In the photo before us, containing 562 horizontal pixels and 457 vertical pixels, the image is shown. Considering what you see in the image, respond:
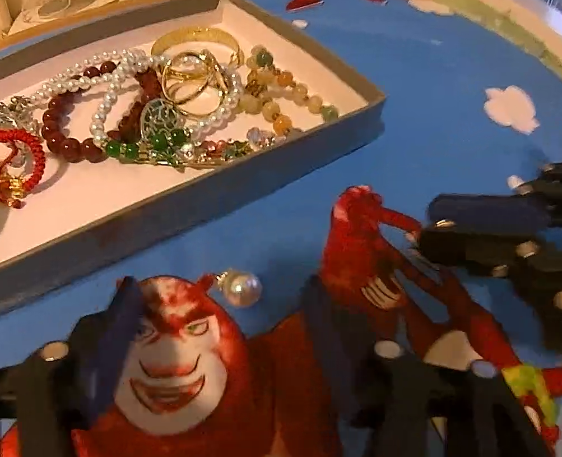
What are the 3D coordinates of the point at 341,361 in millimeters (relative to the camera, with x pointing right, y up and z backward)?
(16, -34, -82)

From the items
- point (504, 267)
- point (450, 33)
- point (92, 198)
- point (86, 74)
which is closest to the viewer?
point (504, 267)

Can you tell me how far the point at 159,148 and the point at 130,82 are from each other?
3.00 inches

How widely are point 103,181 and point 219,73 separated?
8.8cm

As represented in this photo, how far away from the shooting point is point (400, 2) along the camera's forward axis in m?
0.350

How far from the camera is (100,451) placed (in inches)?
3.46

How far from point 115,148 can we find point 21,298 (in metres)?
0.081

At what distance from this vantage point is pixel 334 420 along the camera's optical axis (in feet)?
0.355

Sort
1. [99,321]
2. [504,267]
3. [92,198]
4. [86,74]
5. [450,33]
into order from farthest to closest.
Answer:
1. [450,33]
2. [86,74]
3. [92,198]
4. [504,267]
5. [99,321]

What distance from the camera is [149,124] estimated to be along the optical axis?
0.511 ft

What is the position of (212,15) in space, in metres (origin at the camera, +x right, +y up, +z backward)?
(-0.049, 0.168, -0.232)

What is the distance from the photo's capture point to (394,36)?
278 millimetres

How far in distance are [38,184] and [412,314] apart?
0.601 feet

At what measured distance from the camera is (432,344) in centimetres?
12.8

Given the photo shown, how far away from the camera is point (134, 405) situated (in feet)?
0.325

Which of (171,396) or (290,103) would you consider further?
(290,103)

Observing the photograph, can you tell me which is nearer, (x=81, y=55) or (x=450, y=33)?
(x=81, y=55)

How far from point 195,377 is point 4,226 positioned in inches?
4.43

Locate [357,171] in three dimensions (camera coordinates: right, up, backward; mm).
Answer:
(40, 28, -173)

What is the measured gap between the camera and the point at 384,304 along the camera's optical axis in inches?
5.33

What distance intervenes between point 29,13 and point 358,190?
95.8 cm

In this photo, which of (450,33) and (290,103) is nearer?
(290,103)

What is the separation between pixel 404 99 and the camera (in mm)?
218
